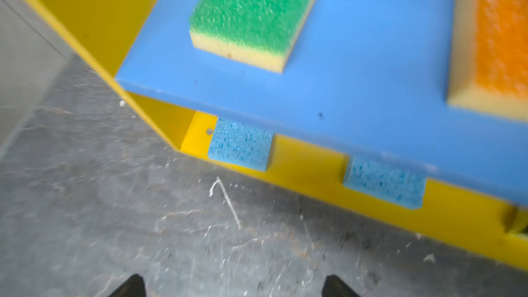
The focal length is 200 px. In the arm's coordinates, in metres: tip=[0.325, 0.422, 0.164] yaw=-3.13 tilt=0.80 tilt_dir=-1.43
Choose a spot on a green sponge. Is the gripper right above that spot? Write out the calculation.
Green sponge: pixel (244, 26)
Going straight down, the gripper lands at: (248, 258)
Error right in the picture: about 0.009 m (as if seen from straight overhead; perspective puts the point's pixel left of the landing spot)
Error up in the picture: about 0.138 m
Picture right, in the arm's axes = (cos(yaw), sin(yaw)) = (cos(-3.13), sin(-3.13)) = (-1.000, -0.012)
Picture up, in the arm's axes = (-sin(yaw), cos(yaw)) = (0.012, -1.000)
Move = error right * picture right + error up * picture up = 0.009 * (-1.000, -0.012) + 0.138 * (0.012, -1.000) = (-0.007, -0.138) m
Target = tip + move = (0.325, 0.422) + (-0.007, -0.138) = (0.318, 0.284) m
Distance to move = sqrt((-0.007)^2 + (-0.138)^2) = 0.138 m
Lined up (within 0.02 m)? 0.138 >= 0.02, so no
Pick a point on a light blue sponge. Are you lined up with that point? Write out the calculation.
Light blue sponge: pixel (396, 185)
Going straight down, the gripper lands at: (248, 258)
Error right in the picture: about 0.164 m
Error up in the picture: about 0.072 m
Picture right, in the arm's axes = (cos(yaw), sin(yaw)) = (cos(-3.13), sin(-3.13)) = (-1.000, -0.012)
Picture up, in the arm's axes = (-sin(yaw), cos(yaw)) = (0.012, -1.000)
Move = error right * picture right + error up * picture up = 0.164 * (-1.000, -0.012) + 0.072 * (0.012, -1.000) = (-0.163, -0.074) m
Target = tip + move = (0.325, 0.422) + (-0.163, -0.074) = (0.162, 0.348) m
Distance to move = sqrt((-0.163)^2 + (-0.074)^2) = 0.179 m
Lined up (within 0.02 m)? 0.179 >= 0.02, so no
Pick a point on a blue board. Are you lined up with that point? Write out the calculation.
Blue board: pixel (356, 96)
Going straight down, the gripper lands at: (248, 258)
Error right in the picture: about 0.076 m
Error up in the picture: about 0.097 m
Picture right, in the arm's axes = (cos(yaw), sin(yaw)) = (cos(-3.13), sin(-3.13)) = (-1.000, -0.012)
Picture up, in the arm's axes = (-sin(yaw), cos(yaw)) = (0.012, -1.000)
Move = error right * picture right + error up * picture up = 0.076 * (-1.000, -0.012) + 0.097 * (0.012, -1.000) = (-0.075, -0.098) m
Target = tip + move = (0.325, 0.422) + (-0.075, -0.098) = (0.250, 0.324) m
Distance to move = sqrt((-0.075)^2 + (-0.098)^2) = 0.123 m
Lined up (within 0.02 m)? 0.123 >= 0.02, so no
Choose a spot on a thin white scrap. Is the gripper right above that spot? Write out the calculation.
Thin white scrap: pixel (218, 181)
Going straight down, the gripper lands at: (248, 258)
Error right in the picture: about -0.038 m
Error up in the picture: about 0.089 m
Picture right, in the arm's axes = (cos(yaw), sin(yaw)) = (cos(-3.13), sin(-3.13)) = (-1.000, -0.012)
Picture up, in the arm's axes = (-sin(yaw), cos(yaw)) = (0.012, -1.000)
Move = error right * picture right + error up * picture up = -0.038 * (-1.000, -0.012) + 0.089 * (0.012, -1.000) = (0.039, -0.089) m
Target = tip + move = (0.325, 0.422) + (0.039, -0.089) = (0.364, 0.333) m
Distance to move = sqrt(0.039^2 + (-0.089)^2) = 0.097 m
Lined up (within 0.02 m)? 0.097 >= 0.02, so no
